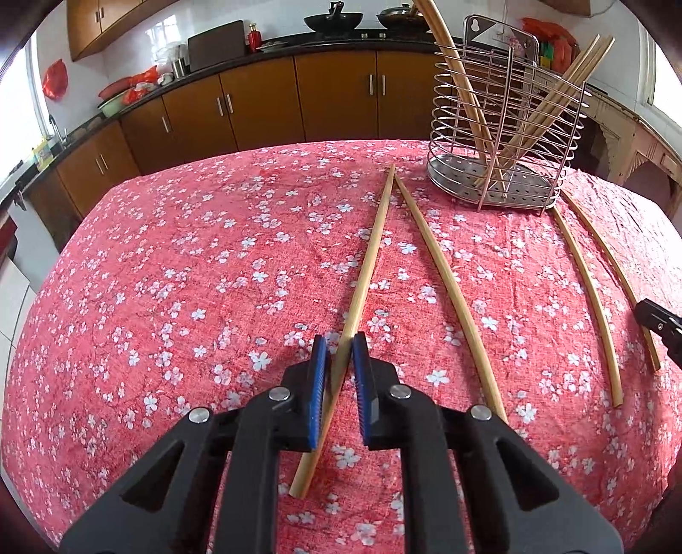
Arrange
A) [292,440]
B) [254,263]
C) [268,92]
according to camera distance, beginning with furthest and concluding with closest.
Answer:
[268,92] → [254,263] → [292,440]

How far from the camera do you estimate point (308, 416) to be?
6.7 centimetres

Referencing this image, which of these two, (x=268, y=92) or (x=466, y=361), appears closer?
(x=466, y=361)

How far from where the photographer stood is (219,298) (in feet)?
0.503

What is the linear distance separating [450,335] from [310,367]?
3.15 inches

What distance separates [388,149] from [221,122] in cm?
126.2

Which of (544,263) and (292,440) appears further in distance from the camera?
(544,263)

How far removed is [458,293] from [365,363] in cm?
7.8

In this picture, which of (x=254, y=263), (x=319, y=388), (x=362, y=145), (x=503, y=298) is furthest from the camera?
(x=362, y=145)

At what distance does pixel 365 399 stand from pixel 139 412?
13.5 cm

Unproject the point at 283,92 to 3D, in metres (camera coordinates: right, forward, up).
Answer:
(-0.270, 1.012, 0.880)

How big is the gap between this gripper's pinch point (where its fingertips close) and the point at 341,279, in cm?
4.3

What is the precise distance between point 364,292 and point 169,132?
1.599 metres

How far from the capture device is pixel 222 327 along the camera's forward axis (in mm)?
140

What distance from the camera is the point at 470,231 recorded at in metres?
0.178

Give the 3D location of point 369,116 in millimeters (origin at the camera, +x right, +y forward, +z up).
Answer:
(144, 1120, 793)

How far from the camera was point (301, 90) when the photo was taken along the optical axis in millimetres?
1007

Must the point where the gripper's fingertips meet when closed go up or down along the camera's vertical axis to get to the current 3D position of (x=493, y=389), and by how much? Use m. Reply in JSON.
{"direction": "down", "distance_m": 0.019}

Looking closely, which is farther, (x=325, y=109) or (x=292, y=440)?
(x=325, y=109)

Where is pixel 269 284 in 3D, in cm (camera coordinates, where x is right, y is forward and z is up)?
(-4.4, 15.8, -0.5)

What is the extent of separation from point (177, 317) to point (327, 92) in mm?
1255

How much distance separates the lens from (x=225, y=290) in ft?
0.515

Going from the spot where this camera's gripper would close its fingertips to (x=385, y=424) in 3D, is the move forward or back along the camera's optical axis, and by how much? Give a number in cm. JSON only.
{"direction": "back", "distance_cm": 6.5}

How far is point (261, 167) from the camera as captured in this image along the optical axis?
0.261 meters

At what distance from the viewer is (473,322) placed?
12.7 cm

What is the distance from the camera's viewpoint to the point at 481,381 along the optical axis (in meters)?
0.109

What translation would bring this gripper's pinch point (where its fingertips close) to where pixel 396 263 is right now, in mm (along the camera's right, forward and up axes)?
(35, 33, 43)
